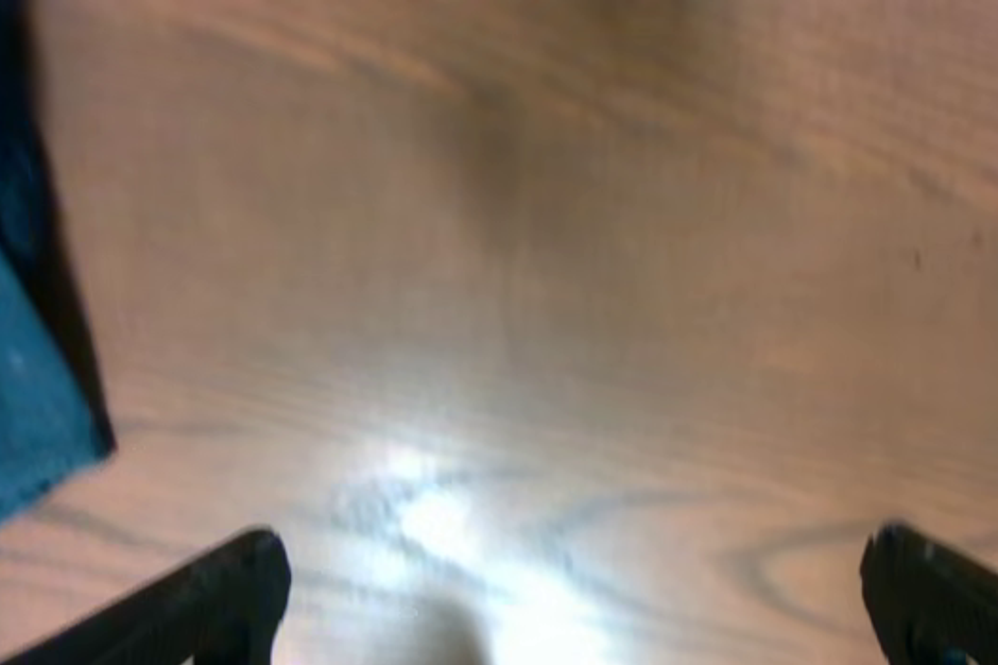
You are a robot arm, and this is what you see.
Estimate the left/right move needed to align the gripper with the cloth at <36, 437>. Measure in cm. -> left by 24.8
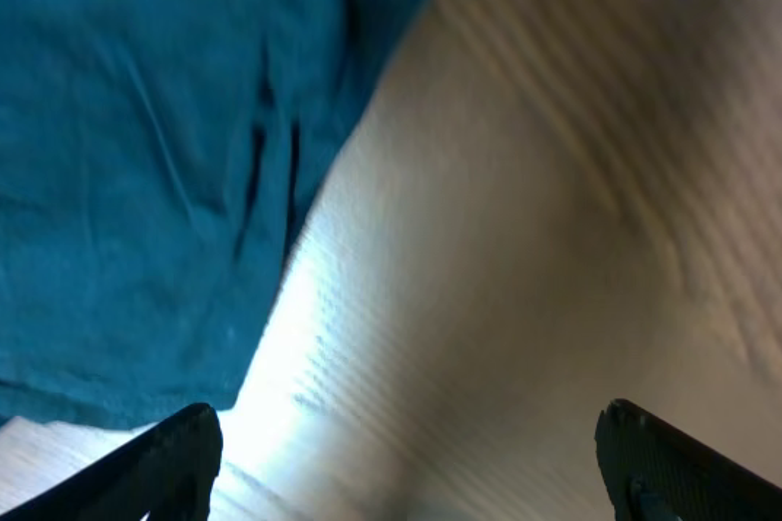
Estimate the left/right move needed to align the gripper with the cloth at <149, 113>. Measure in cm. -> left by 10.6
